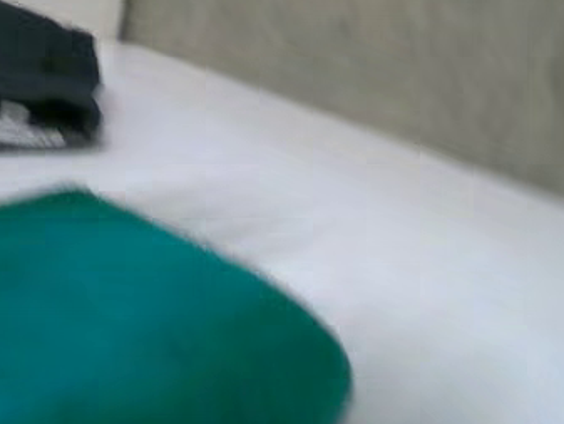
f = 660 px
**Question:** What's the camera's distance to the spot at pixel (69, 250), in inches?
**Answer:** 10 inches

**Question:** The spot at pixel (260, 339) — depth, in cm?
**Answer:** 23 centimeters

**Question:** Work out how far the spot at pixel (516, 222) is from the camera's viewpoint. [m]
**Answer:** 0.56 meters

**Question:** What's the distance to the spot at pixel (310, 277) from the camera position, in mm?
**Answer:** 385 millimeters

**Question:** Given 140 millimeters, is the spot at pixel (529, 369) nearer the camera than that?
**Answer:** No

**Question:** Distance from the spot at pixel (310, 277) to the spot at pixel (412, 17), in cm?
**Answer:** 41 centimeters

